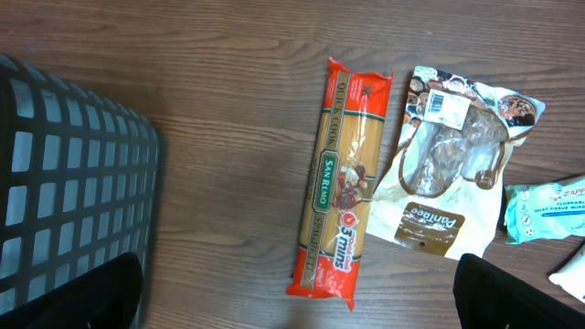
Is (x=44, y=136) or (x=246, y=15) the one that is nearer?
(x=44, y=136)

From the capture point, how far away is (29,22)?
1.482ft

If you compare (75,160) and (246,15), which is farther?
(246,15)

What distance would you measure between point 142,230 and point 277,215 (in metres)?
0.174

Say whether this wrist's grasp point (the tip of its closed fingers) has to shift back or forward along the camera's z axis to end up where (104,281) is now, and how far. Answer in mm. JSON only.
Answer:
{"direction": "back", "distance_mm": 22}

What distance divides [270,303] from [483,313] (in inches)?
15.11

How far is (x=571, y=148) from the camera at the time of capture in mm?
376

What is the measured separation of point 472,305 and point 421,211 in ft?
1.011

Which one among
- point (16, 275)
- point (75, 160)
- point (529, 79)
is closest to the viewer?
point (16, 275)

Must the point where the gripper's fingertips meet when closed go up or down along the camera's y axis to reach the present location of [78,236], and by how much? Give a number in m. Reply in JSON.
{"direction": "down", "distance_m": 0.028}

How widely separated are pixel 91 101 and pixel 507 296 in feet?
1.047

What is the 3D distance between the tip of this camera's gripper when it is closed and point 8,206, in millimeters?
204

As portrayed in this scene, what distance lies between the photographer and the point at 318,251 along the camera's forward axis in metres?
0.374

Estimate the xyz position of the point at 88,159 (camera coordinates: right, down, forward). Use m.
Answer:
(-0.178, -0.005, 0.254)

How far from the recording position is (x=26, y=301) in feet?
0.700

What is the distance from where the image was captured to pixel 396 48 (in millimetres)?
396

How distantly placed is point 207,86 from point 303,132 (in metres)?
0.152

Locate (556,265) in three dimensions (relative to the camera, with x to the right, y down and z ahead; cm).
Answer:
(33.8, 12.9, 38.0)

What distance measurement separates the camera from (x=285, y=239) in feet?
1.365

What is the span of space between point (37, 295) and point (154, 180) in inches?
7.22

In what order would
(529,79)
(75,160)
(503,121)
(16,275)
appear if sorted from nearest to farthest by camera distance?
1. (16,275)
2. (75,160)
3. (503,121)
4. (529,79)

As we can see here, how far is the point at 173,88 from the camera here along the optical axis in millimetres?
429

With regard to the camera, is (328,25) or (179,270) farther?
(179,270)

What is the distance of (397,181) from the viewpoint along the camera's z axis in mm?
378

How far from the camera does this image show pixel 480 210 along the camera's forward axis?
0.365 metres

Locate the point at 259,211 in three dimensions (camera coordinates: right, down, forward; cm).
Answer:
(-5.0, 6.5, 41.9)

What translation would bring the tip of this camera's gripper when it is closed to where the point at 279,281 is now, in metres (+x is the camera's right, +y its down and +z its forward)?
(-0.020, 0.129, 0.323)
